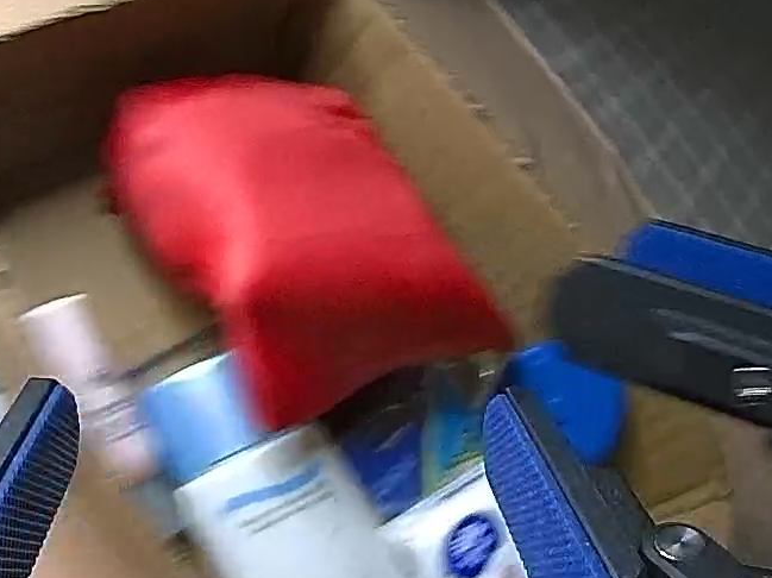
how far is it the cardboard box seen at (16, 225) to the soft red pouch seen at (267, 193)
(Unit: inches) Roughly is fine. Estimated: 3 in.
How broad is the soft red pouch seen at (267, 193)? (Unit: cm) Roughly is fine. Something like 11 cm.
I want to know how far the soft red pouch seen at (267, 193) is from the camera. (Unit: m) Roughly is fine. Approximately 0.21 m.
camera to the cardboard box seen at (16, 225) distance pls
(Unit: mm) Somewhere near 229 mm.
